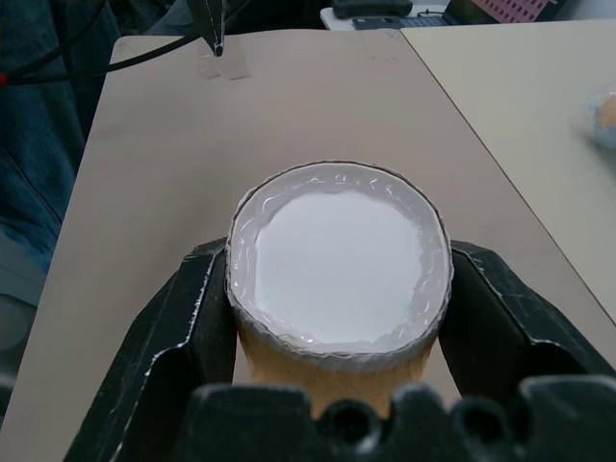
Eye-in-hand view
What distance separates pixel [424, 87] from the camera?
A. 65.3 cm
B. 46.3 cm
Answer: B.
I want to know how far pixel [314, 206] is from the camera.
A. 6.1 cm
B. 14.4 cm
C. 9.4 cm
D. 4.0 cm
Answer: C.
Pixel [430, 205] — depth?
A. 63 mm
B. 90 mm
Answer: B.
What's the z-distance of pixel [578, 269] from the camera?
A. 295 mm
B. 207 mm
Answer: A.
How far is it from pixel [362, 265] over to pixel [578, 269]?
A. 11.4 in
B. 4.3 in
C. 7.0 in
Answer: A.
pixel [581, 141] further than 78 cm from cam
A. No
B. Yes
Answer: A.
